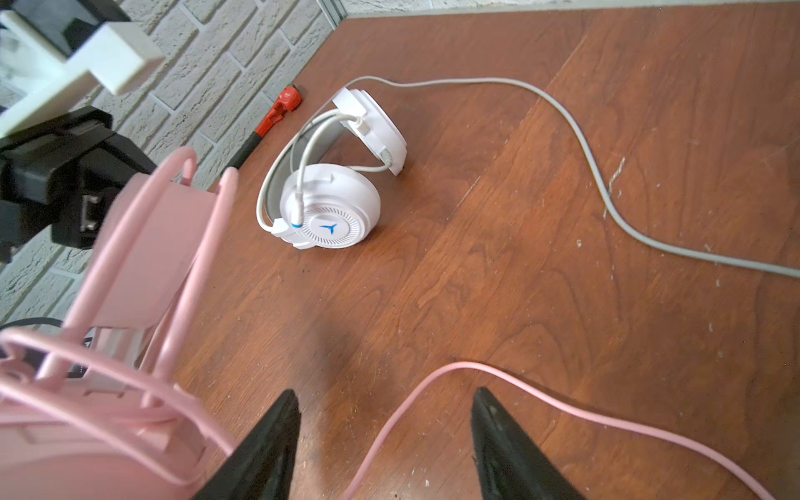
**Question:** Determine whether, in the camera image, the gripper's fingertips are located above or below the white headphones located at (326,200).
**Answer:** The gripper's fingertips appear below the white headphones located at (326,200) in the camera image.

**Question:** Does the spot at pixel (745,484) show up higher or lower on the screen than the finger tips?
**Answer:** In the image, the spot at pixel (745,484) appears lower than the finger tips.

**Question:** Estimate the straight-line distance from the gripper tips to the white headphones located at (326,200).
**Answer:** Around 184 mm to the white headphones located at (326,200).

